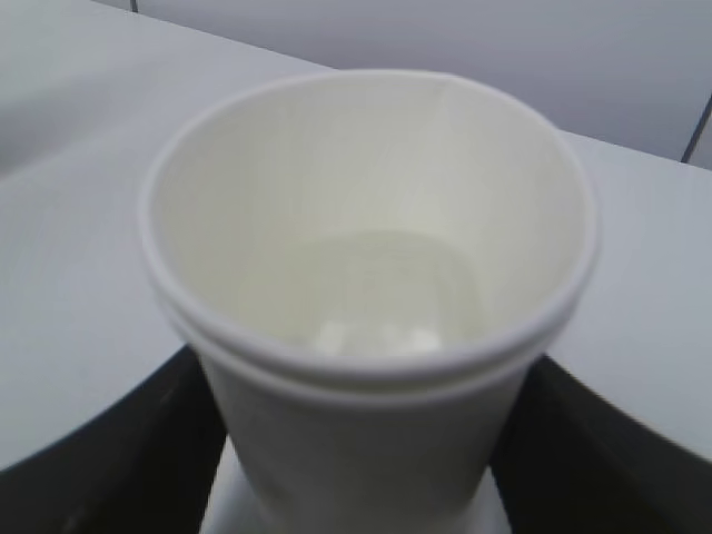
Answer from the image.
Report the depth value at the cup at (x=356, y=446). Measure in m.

0.075 m

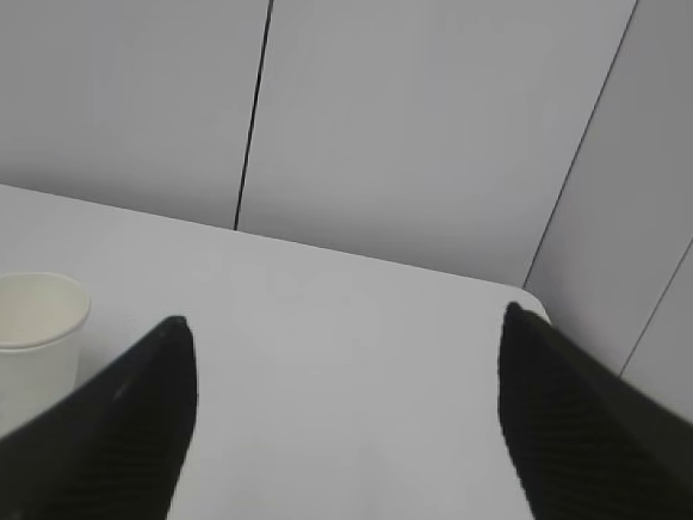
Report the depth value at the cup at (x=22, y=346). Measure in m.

0.331 m

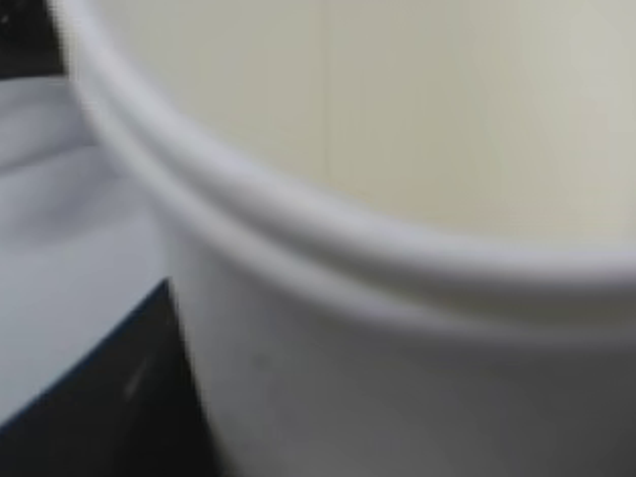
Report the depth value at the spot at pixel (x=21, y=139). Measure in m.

0.329 m

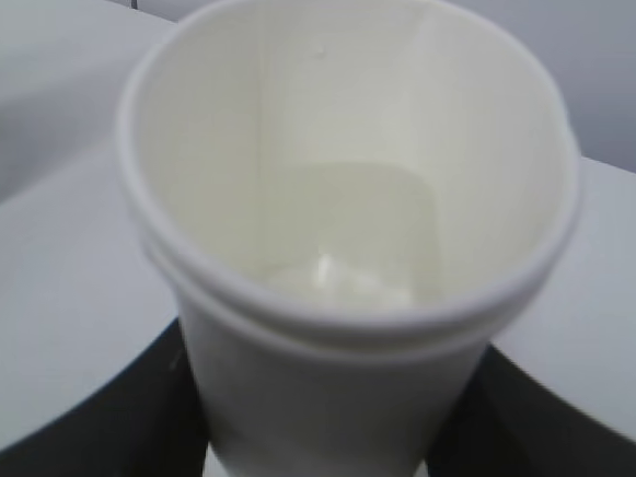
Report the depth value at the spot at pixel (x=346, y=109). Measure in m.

0.105 m

